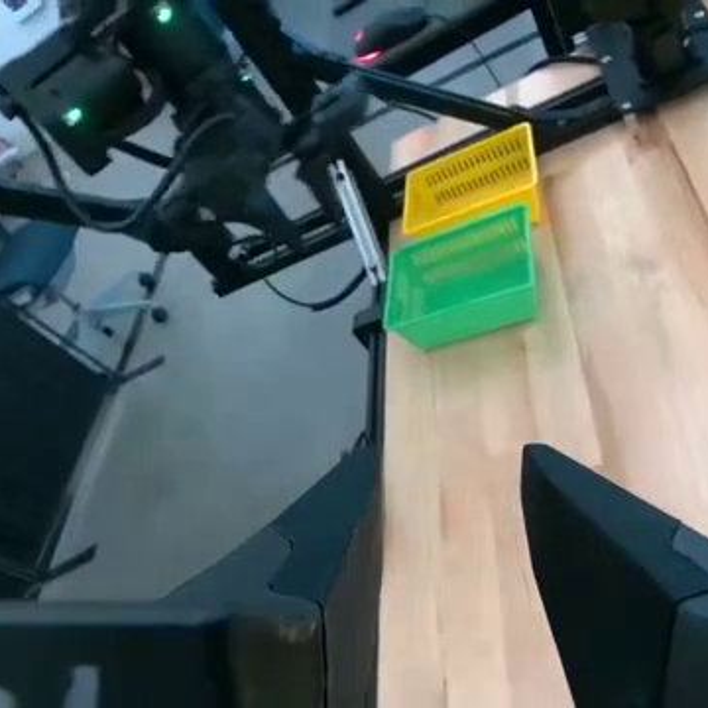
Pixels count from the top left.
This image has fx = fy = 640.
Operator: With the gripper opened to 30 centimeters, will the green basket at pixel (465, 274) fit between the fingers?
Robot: Yes.
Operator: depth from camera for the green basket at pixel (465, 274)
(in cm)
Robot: About 68.4 centimeters.
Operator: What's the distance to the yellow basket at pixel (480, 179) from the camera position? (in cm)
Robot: About 73.5 centimeters.
